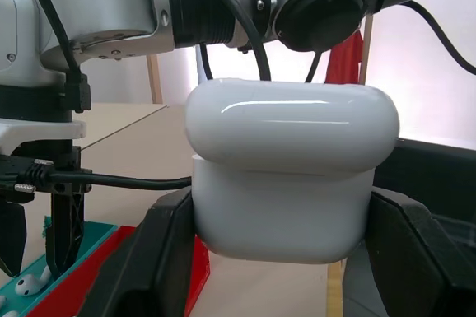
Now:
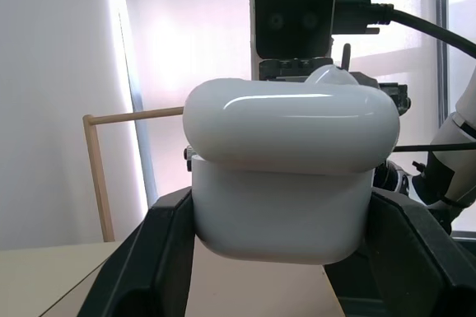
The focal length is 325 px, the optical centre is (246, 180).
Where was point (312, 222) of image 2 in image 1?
moved
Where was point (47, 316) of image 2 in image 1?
[94, 144]
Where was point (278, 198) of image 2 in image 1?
moved
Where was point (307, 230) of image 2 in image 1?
moved
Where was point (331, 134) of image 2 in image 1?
moved
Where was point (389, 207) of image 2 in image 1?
on the gripper
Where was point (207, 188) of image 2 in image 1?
moved
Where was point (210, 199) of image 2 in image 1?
moved
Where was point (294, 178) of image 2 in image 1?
moved
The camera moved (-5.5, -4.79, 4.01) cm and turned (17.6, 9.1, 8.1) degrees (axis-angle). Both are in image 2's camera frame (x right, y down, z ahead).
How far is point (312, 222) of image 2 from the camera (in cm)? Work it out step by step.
In image 1: it moved, so can't triangulate
Depth ≈ 8.8 cm
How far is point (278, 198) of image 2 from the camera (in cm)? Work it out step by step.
In image 1: it moved, so can't triangulate
Depth ≈ 8.7 cm
